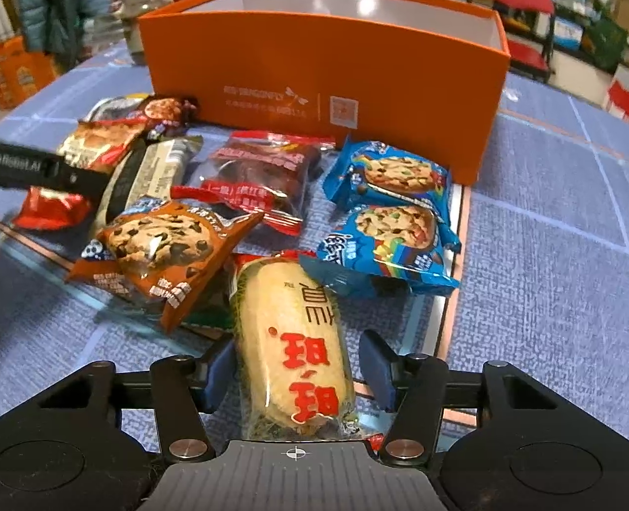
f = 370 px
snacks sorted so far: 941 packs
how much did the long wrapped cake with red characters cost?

i can't tell the price of the cake from this photo.

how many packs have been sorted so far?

941 packs

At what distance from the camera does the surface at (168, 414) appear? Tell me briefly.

About 67 millimetres from the camera.

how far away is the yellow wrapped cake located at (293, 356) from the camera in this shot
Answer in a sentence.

It's 134 millimetres away.

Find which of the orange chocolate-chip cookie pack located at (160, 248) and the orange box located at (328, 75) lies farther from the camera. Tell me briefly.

The orange box, by depth.

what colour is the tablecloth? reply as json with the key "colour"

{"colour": "blue"}

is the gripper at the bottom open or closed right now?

it's open

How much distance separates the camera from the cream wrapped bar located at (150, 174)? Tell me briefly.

Roughly 224 millimetres.

